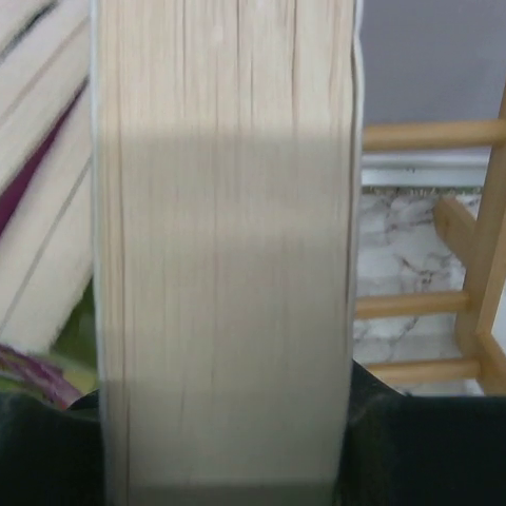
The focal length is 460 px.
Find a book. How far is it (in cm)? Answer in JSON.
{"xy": [221, 242], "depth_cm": 6.7}
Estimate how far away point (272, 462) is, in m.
0.069
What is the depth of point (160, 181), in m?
0.065
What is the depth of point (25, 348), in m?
0.098
